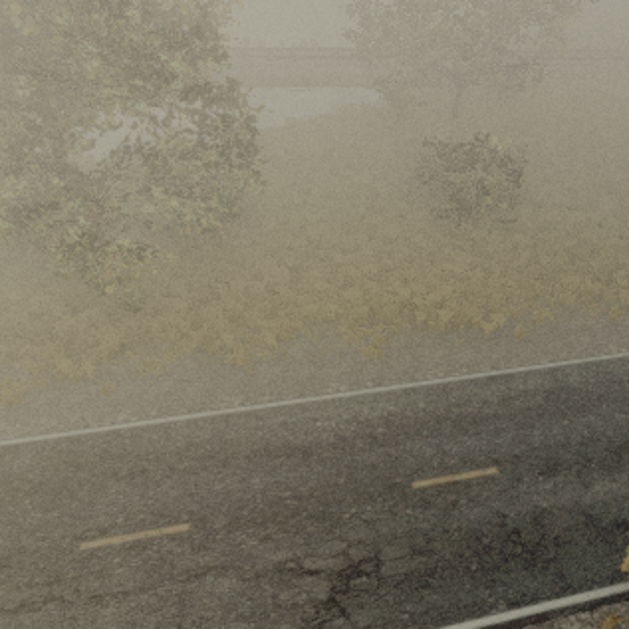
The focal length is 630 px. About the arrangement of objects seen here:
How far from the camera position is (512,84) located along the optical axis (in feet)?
110

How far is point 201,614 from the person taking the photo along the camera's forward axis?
13.1 metres

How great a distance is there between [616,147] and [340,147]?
14.7 m

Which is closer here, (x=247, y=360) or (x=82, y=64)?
(x=82, y=64)

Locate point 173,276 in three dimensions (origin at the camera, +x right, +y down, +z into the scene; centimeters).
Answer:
(-463, -123, 2339)

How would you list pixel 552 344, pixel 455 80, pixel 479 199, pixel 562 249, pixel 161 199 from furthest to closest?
pixel 455 80 > pixel 479 199 > pixel 562 249 > pixel 161 199 > pixel 552 344

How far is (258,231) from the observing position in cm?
2559

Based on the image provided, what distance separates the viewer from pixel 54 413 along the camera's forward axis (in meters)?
18.3

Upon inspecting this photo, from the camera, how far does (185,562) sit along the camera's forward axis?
14003mm

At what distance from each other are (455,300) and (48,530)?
13.4 m

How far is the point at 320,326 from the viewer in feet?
68.6

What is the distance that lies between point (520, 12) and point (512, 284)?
51.2 ft

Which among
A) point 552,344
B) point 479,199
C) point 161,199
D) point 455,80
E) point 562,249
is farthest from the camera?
point 455,80

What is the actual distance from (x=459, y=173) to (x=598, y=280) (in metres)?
6.69

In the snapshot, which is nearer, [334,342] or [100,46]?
[100,46]

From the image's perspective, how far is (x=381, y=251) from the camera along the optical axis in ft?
79.7

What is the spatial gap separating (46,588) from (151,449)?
12.8 ft

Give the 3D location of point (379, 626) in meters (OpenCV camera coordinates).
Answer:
(1.36, 6.35, 12.51)

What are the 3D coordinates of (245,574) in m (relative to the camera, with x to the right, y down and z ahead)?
(-1.39, 5.55, 13.65)

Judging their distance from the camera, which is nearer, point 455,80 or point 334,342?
point 334,342

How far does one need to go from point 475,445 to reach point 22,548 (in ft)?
34.5
